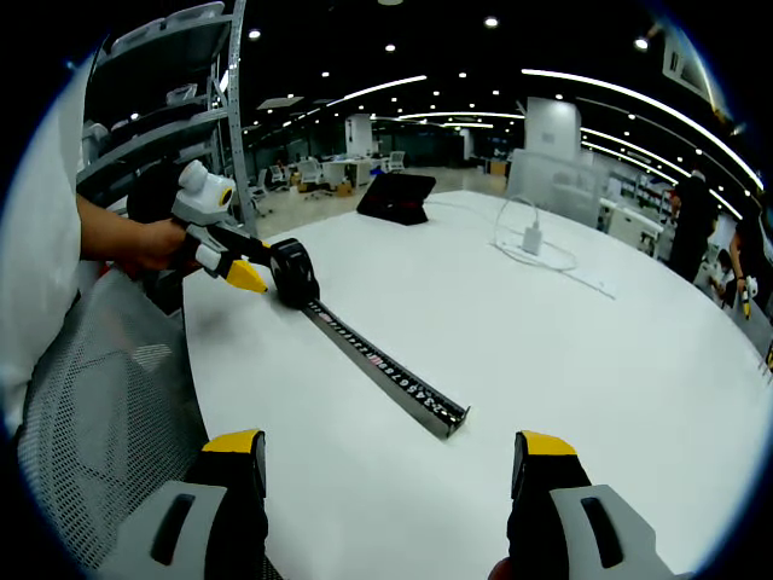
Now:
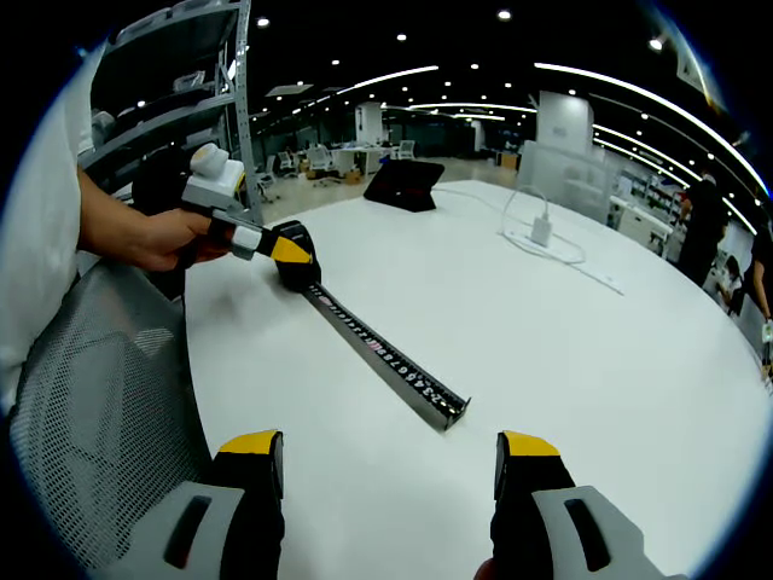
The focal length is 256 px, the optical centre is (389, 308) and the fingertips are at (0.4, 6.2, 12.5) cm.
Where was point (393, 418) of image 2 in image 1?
[394, 427]
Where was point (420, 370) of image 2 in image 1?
[421, 382]
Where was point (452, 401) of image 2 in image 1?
[453, 410]
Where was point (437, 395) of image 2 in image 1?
[438, 405]
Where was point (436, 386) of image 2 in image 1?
[437, 396]
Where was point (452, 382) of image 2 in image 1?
[451, 392]
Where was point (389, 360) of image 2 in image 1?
[390, 374]
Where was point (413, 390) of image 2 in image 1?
[415, 401]
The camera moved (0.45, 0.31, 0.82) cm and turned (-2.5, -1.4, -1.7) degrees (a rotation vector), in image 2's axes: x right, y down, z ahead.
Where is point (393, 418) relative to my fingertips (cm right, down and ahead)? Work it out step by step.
Same point in image 1: (394, 427)
Lens distortion: small
With the camera's turn undone = (394, 427) rotated by (2.5, 1.4, 1.7) degrees = (397, 414)
Shift in x = 397 − 393 = 4 px, too small to triangulate
Depth by eye ≈ 18.7 cm
Right of the camera ≈ 0.3 cm
Down from the camera ≈ 8.6 cm
Offset = (right, down, depth) − fingertips = (0.3, 8.6, 18.7) − (0.4, 6.2, 12.5) = (-0.1, 2.4, 6.2) cm
Between the fingers? no
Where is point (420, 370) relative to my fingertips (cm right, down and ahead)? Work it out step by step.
Same point in image 1: (421, 382)
Lens distortion: small
With the camera's turn undone = (421, 382) rotated by (2.5, 1.4, 1.7) degrees = (425, 371)
Shift in x = 425 − 420 = 5 px, too small to triangulate
Depth by eye ≈ 21.0 cm
Right of the camera = (x − centre x) × depth / focal length = (420 − 389) × 21.0 / 256 = 2.5 cm
Down from the camera = (y − centre y) × depth / focal length = (370 − 308) × 21.0 / 256 = 5.1 cm
Offset = (right, down, depth) − fingertips = (2.5, 5.1, 21.0) − (0.4, 6.2, 12.5) = (2.1, -1.1, 8.5) cm
Between the fingers? no
